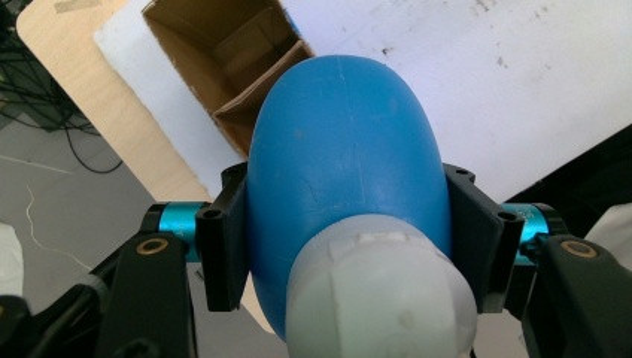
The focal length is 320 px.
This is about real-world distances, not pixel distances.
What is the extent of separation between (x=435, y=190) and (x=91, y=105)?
1.754 feet

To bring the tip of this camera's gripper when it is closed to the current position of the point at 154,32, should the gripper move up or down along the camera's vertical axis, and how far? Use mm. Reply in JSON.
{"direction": "up", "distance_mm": 127}

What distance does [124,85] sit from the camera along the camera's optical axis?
1.503ft

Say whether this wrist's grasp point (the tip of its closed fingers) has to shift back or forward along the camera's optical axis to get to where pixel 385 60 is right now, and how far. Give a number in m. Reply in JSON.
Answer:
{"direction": "forward", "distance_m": 0.299}

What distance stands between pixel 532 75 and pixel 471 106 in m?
0.082

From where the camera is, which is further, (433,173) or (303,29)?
(303,29)

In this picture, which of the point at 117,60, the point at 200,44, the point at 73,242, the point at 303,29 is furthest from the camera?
the point at 73,242

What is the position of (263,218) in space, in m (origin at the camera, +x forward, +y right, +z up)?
(0.088, -0.014, -0.011)

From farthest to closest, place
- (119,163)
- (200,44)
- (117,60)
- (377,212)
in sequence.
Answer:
(119,163) → (117,60) → (200,44) → (377,212)

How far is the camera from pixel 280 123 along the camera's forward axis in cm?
9.1

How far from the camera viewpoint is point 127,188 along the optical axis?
4.011 feet

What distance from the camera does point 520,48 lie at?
0.400m

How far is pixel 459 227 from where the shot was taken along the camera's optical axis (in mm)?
91

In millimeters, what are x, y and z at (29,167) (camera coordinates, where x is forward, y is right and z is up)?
(1233, -1104, 44)

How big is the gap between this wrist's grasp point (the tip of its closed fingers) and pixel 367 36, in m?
0.353

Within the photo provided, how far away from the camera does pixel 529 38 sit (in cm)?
39.7

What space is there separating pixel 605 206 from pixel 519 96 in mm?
286

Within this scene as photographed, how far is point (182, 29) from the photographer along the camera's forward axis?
320 mm

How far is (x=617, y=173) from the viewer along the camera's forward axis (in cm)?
52.4

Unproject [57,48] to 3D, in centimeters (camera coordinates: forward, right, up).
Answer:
(45.2, -36.5, 18.4)

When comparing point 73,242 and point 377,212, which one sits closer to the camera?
point 377,212

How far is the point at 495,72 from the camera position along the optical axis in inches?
16.04

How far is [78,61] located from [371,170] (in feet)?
1.762

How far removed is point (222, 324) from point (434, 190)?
1418 millimetres

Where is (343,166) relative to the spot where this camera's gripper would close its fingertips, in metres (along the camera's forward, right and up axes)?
(-0.031, -0.003, 0.011)

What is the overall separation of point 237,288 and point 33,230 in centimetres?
164.8

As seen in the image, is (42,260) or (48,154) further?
(42,260)
